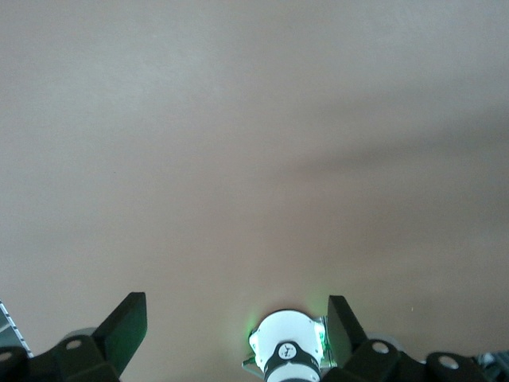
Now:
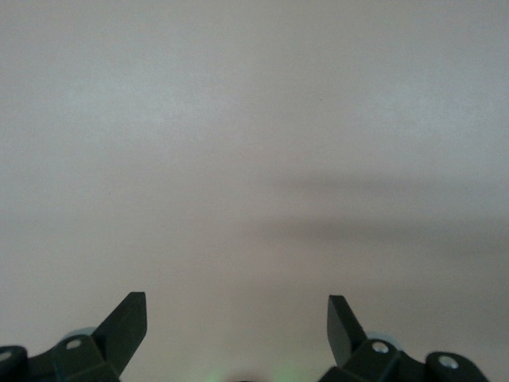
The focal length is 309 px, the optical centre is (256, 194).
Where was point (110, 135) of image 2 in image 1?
[99, 117]
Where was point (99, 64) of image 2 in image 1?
[66, 49]
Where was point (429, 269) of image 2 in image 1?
[435, 173]
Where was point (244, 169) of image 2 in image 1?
[232, 118]
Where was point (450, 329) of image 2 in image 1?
[465, 225]
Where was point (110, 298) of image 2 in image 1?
[145, 263]
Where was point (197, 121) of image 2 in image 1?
[174, 82]
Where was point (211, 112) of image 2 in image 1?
[186, 70]
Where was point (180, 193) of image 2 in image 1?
[179, 156]
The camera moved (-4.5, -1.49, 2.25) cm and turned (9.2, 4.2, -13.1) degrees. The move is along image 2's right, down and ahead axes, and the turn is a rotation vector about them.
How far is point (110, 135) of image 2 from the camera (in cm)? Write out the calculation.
Match in image 1: (99, 117)
Lens distortion: small
With the camera's turn undone = (99, 117) rotated by (-9.2, -4.2, 13.1) degrees = (92, 130)
Shift in x = 92 - 110 = -18 px
Pixels from centre = 92 - 256 = -164 px
Depth = (focal length * move right - pixels from centre * move ahead) / shift = (309 * (-4.5) - (-164) * 2.25) / (-18) = (-1390.5 - (-369)) / (-18) = -1021.5 / (-18) = 56.8 cm
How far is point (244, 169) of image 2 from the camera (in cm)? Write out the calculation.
Match in image 1: (232, 118)
Lens distortion: small
With the camera's turn undone = (232, 118) rotated by (-9.2, -4.2, 13.1) degrees = (222, 162)
Shift in x = 222 - 244 = -22 px
Pixels from centre = 222 - 256 = -34 px
Depth = (focal length * move right - pixels from centre * move ahead) / shift = (309 * (-4.5) - (-34) * 2.25) / (-22) = (-1390.5 - (-76.5)) / (-22) = -1314 / (-22) = 59.7 cm
